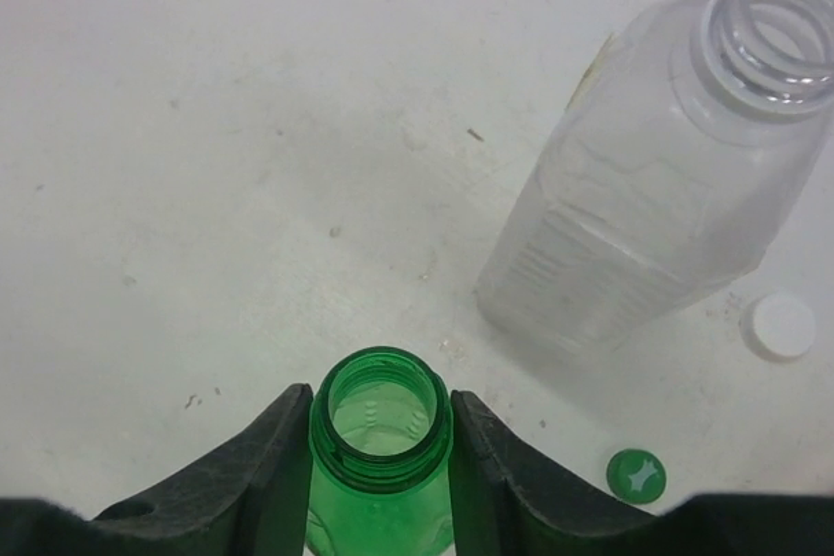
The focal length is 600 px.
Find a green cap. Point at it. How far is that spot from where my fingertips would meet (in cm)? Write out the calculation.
Where the fingertips would meet: pixel (379, 401), depth ≈ 14.9 cm
Green cap: pixel (636, 474), depth ≈ 32.2 cm
Forward = object depth - fingertip depth = 32.2 - 14.9 = 17.3 cm
Right of the fingertips ≈ 13.6 cm
Down from the fingertips ≈ 6.1 cm
Straight-line distance = √(forward² + right² + down²) = √(17.3² + 13.6² + 6.1²) = 22.8 cm
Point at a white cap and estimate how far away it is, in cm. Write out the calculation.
Location: (778, 323)
Edges: (742, 326), (815, 326)
Span in the image = 815 - 742 = 73 px
Physical span ≈ 4.3 cm
Depth = focal length × physical span / span in the image = 600 × 4.3 / 73 = 35.3 cm
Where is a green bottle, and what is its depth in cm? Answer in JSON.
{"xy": [381, 411], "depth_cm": 13.4}
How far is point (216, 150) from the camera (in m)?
0.374
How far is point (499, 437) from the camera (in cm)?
10.8
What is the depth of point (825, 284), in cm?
36.1
